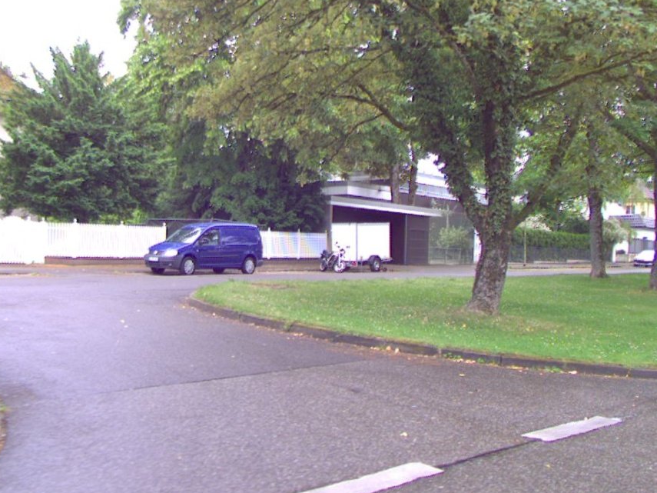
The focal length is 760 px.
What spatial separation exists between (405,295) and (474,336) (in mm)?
6487

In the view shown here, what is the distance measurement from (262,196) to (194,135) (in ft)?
14.4

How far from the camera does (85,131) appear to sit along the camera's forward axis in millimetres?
29642

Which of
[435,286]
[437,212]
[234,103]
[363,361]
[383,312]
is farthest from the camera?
[437,212]

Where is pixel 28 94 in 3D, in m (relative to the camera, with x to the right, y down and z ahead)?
(-11.93, -5.85, 28.95)

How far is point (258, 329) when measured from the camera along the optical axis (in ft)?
38.6

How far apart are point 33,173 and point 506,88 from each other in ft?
63.9

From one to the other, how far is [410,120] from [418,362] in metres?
7.51

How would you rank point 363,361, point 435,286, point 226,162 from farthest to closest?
point 226,162, point 435,286, point 363,361

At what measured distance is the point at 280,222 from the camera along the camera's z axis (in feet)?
120

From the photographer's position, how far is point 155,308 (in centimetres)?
1347

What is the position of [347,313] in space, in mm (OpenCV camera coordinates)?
(304, 1139, 13721)

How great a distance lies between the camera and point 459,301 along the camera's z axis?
711 inches

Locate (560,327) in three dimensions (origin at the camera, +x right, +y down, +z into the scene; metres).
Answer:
(3.95, 1.36, 14.20)

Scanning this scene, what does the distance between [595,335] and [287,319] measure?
16.7ft

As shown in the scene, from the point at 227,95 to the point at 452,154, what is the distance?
5240mm

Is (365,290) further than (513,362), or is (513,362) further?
(365,290)

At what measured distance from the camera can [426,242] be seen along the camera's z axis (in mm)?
47443

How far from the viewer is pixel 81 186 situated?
90.1ft

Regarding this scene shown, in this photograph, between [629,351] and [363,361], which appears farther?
[629,351]

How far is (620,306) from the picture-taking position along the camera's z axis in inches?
770

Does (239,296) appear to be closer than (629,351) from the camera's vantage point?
No

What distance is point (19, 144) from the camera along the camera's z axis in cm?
2648
